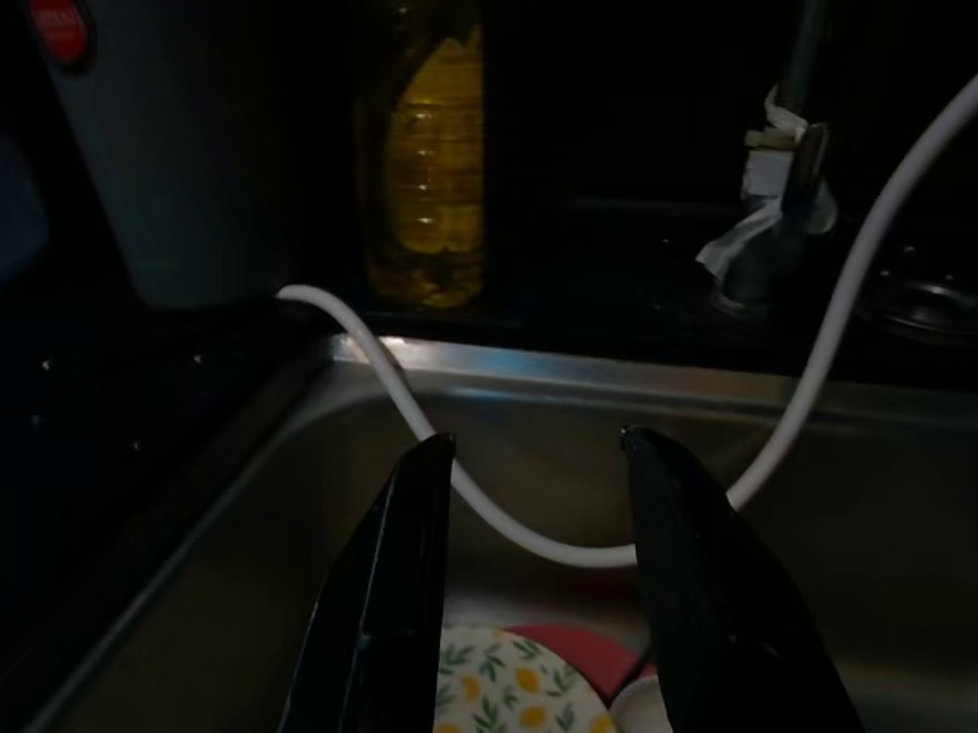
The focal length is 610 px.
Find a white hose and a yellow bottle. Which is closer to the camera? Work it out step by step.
White hose: at (955, 115), depth ~ 24.2 cm
Yellow bottle: at (419, 125), depth ~ 35.7 cm
Depths: 24.2 < 35.7
Answer: white hose
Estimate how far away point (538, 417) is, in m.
0.357
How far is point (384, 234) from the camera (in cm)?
39.3
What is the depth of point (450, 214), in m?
0.374
